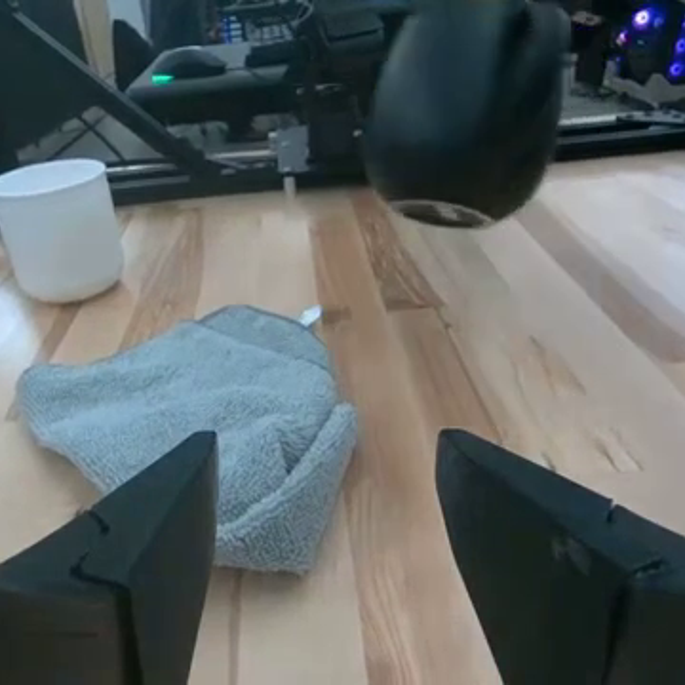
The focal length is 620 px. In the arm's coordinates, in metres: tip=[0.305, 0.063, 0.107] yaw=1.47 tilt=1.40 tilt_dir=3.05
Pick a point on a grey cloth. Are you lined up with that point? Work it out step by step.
Grey cloth: at (231, 377)
Where the gripper would land if it went straight down: below the picture
Error right in the picture ≈ -0.039 m
Error up in the picture ≈ 0.203 m
Picture right, in the arm's axes = (cos(yaw), sin(yaw)) = (cos(1.47), sin(1.47)) = (0.101, 0.995)
Picture up, in the arm's axes = (-sin(yaw), cos(yaw)) = (-0.995, 0.101)
Move = error right · picture right + error up · picture up = -0.039 · (0.101, 0.995) + 0.203 · (-0.995, 0.101) = (-0.206, -0.018) m
Goal = tip + move = (0.305, 0.063) + (-0.206, -0.018) = (0.099, 0.045) m
Distance to move = √((-0.206)² + (-0.018)²) = 0.207 m
Lined up (within 0.02 m)? 0.207 ≥ 0.02, so no
